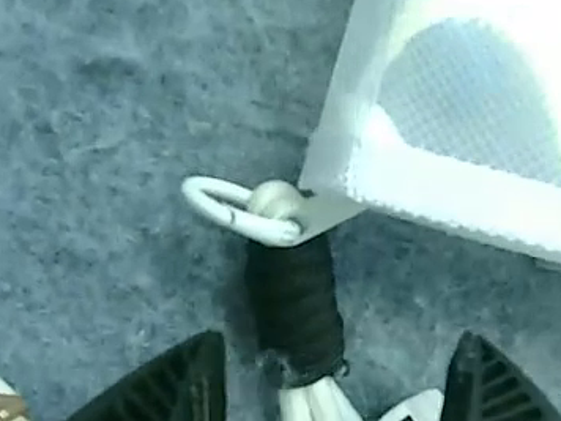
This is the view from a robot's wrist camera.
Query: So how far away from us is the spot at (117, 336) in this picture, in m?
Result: Around 0.145 m.
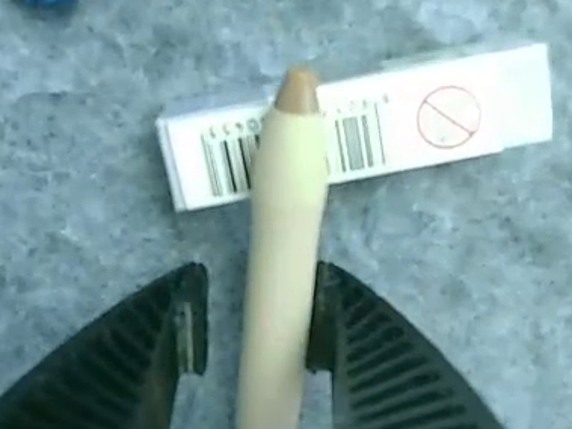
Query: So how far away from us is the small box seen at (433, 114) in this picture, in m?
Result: Around 0.103 m.
